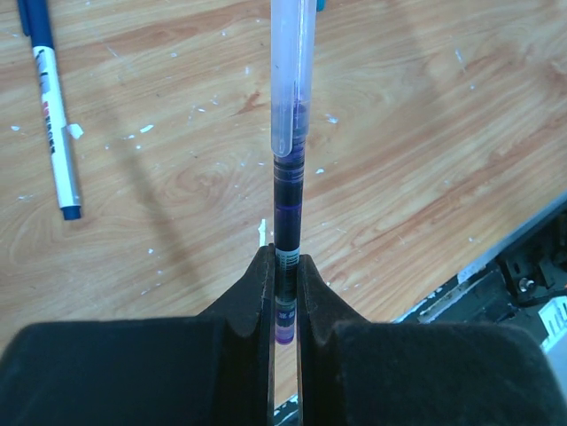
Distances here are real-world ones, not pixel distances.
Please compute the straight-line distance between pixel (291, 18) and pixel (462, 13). It comes to 13.4 inches.
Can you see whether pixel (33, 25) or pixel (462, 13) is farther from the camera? Pixel (462, 13) is the farther one.
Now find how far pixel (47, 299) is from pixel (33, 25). That's roughly 6.1 inches.
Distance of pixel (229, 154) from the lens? Looks like 9.5 inches.
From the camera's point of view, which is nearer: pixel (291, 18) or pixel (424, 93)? Looks like pixel (291, 18).
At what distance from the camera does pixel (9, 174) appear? Somewhere near 7.6 inches.
